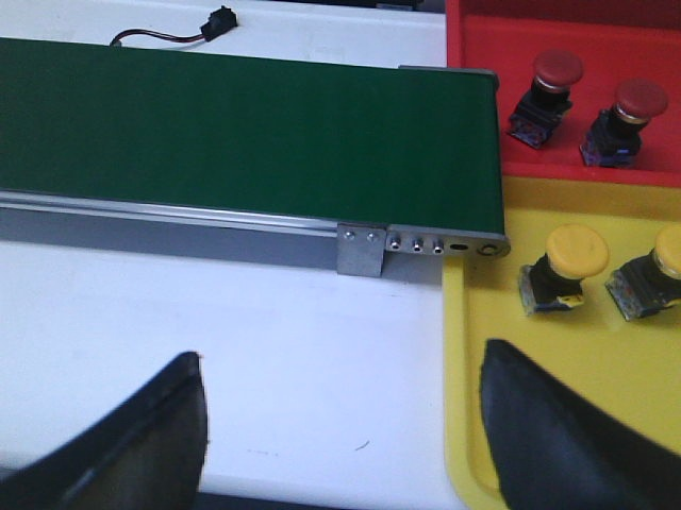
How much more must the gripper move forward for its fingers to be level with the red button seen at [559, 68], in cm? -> 33.3
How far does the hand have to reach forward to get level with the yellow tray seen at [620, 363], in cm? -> 21.7
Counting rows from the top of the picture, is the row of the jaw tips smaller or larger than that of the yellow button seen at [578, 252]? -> larger
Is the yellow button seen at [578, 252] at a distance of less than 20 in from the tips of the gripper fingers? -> yes
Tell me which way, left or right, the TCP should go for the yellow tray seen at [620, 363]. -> right
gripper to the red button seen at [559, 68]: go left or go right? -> right
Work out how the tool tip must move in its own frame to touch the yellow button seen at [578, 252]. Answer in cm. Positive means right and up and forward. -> [14.5, -5.0, 20.8]
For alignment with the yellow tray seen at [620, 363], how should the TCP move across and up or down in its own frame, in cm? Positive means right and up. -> [19.2, -13.6]
